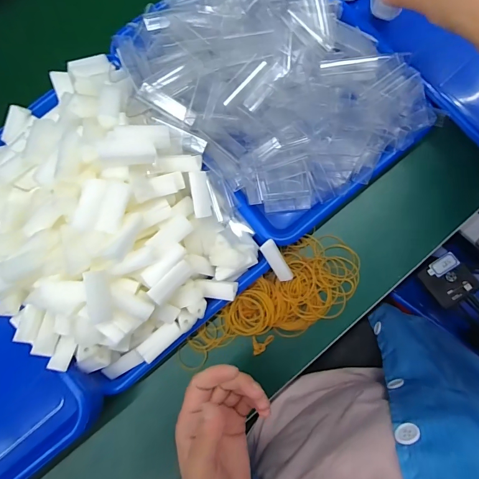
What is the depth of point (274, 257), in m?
0.371
